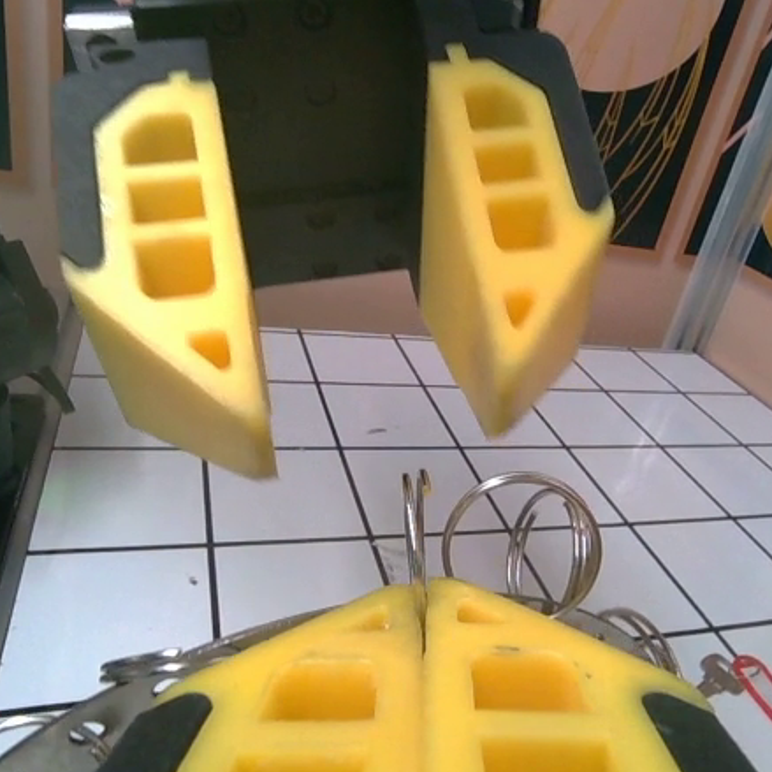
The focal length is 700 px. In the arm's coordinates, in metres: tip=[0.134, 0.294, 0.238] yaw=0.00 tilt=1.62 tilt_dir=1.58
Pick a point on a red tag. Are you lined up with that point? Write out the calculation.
Red tag: at (764, 695)
Where the gripper would land if lowered vertically: below the picture
Error right in the picture ≈ 0.246 m
Error up in the picture ≈ 0.215 m
Picture right, in the arm's axes = (cos(yaw), sin(yaw)) = (cos(0.00), sin(0.00)) = (1.000, 0.000)
Picture up, in the arm's axes = (-sin(yaw), cos(yaw)) = (0.000, 1.000)
Move = error right × picture right + error up × picture up = 0.246 × (1.000, 0.000) + 0.215 × (0.000, 1.000) = (0.246, 0.215) m
Target = tip + move = (0.134, 0.294) + (0.246, 0.215) = (0.380, 0.509) m
Distance to move = √(0.246² + 0.215²) = 0.327 m
Lined up (within 0.02 m)? 0.327 ≥ 0.02, so no
